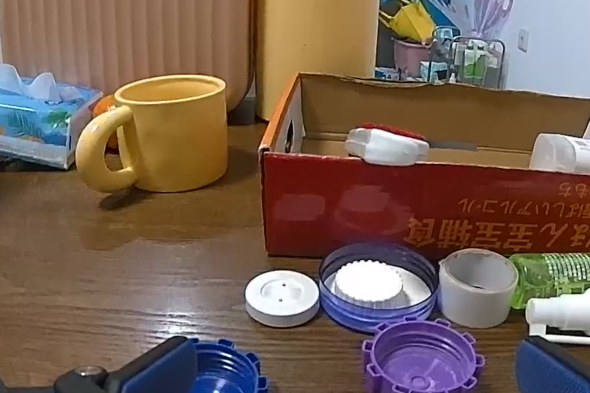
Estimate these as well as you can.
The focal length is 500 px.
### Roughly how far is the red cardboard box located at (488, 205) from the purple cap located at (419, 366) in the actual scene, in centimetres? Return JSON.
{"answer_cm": 11.5}

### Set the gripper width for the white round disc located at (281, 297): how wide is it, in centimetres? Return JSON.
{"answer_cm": 4.0}

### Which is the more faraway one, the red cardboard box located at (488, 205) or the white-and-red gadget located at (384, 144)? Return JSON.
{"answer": "red cardboard box"}

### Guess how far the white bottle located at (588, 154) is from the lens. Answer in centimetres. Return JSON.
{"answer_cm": 34.6}

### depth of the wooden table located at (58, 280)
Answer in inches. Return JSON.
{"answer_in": 10.7}

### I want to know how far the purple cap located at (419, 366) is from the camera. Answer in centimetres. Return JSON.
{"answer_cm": 22.7}

